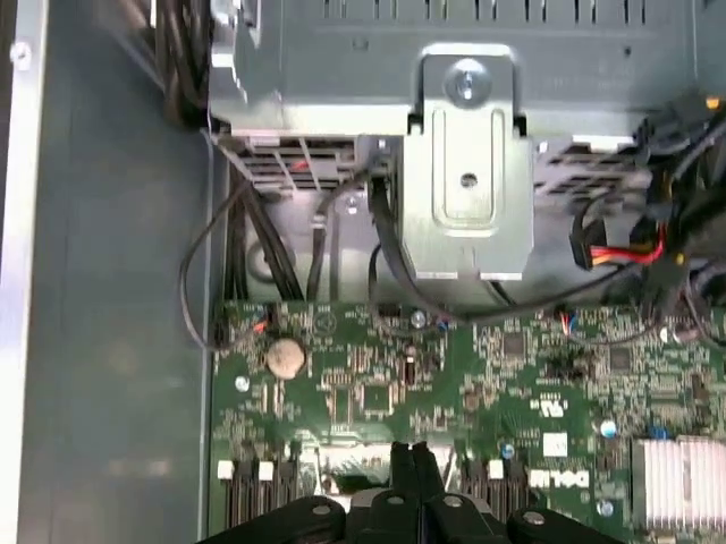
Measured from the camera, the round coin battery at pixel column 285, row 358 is 24cm away.
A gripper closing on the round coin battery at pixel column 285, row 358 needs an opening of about 2cm.
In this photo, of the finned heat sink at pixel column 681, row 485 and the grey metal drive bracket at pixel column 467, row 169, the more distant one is the finned heat sink.
